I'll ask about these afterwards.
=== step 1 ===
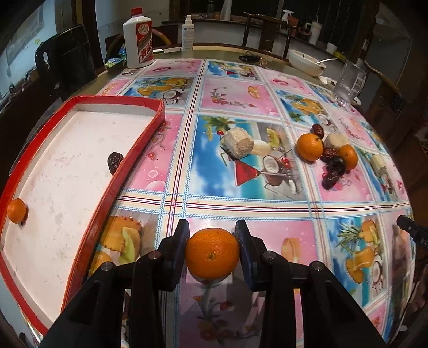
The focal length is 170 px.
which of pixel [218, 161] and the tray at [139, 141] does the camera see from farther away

pixel [218, 161]

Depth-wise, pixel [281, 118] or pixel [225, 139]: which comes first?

pixel [225, 139]

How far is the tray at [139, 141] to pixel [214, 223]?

0.103 m

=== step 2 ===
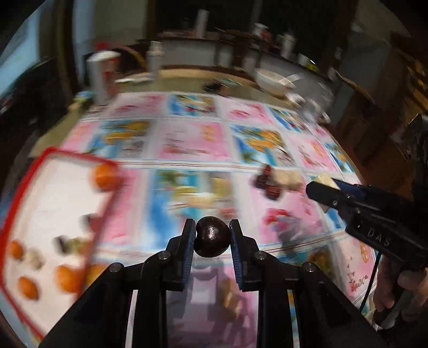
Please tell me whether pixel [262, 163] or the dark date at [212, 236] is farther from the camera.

pixel [262, 163]

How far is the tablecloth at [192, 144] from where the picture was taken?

0.298 m

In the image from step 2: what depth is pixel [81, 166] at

0.220 m

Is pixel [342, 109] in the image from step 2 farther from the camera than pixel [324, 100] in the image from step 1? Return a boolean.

true

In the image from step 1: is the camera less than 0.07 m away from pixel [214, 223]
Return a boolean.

false

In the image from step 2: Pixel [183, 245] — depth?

0.081 m

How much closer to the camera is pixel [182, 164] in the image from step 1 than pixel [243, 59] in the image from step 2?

0.940 m

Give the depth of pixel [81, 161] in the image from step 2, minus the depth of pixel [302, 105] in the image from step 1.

-0.063 m

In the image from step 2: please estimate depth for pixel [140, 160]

0.256 m

